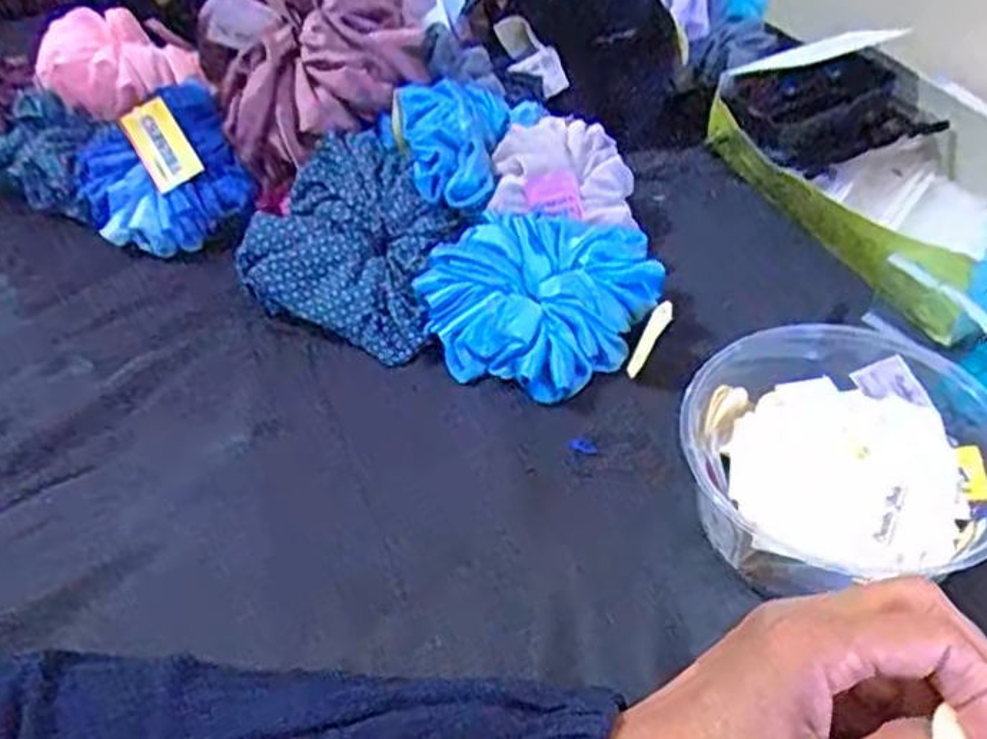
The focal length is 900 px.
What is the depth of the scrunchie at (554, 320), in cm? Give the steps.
Opposite edges: (414, 288), (665, 288)
Real size ~ 14.0 cm
Size in the image = 665 - 414 = 251 px
Depth = focal length * real size / size in the image = 900 * 14.0 / 251 = 50.2 cm
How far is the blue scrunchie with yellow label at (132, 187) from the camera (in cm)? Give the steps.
Opposite edges: (94, 224), (228, 142)
Real size ~ 10.0 cm
Size in the image = sqrt((228 - 94)**2 + (224 - 142)**2) = 157 px
Depth = focal length * real size / size in the image = 900 * 10.0 / 157 = 57.3 cm
